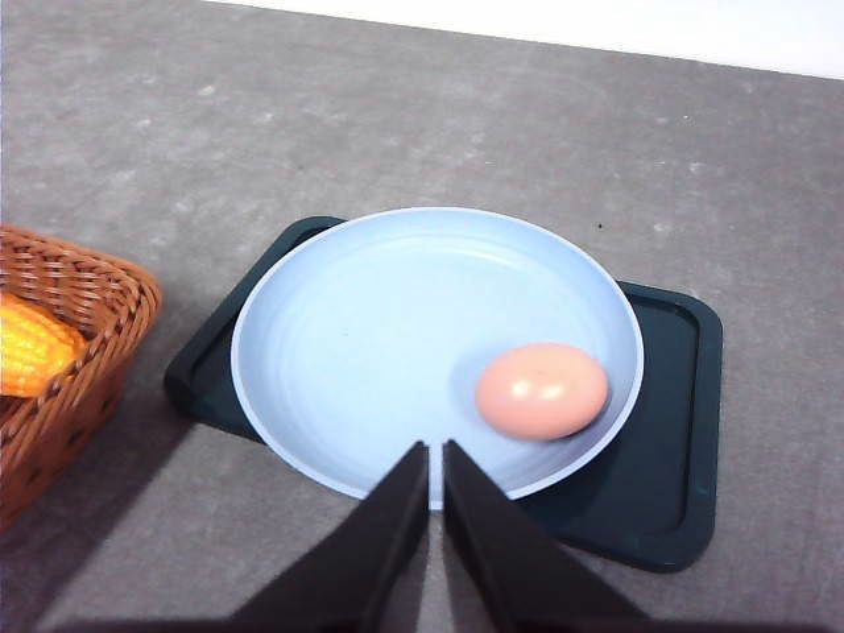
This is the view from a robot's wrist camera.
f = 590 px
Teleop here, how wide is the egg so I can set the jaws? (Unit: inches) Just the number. 2.3
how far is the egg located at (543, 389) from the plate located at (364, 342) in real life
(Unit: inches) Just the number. 4.2
